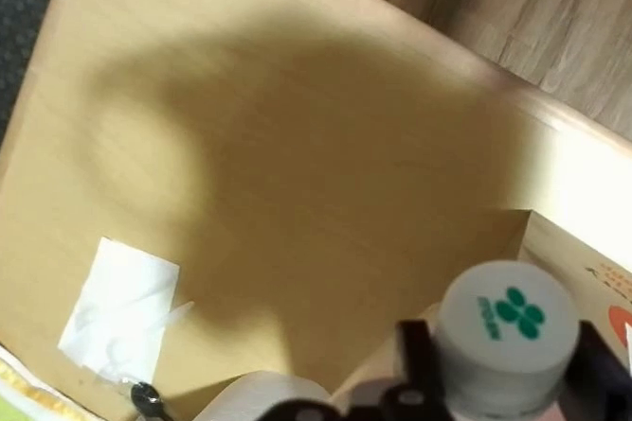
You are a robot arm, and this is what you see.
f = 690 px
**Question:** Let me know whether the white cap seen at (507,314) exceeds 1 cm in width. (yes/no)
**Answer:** Yes

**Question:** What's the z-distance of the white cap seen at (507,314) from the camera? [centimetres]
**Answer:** About 15.3 cm

